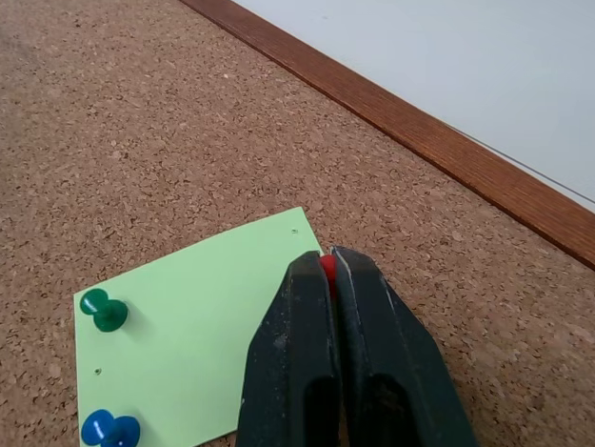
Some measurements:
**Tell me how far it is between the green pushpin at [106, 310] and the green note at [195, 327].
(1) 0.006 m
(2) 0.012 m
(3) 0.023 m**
3

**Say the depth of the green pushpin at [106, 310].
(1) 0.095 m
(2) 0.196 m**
1

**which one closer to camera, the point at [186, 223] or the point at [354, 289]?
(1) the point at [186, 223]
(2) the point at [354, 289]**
2

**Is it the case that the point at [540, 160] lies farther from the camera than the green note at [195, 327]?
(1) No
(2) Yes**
2

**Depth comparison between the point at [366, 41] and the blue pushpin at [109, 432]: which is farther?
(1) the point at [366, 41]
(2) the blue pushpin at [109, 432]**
1

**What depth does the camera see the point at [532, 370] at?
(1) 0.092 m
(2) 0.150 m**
1

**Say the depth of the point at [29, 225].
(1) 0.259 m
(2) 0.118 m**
2

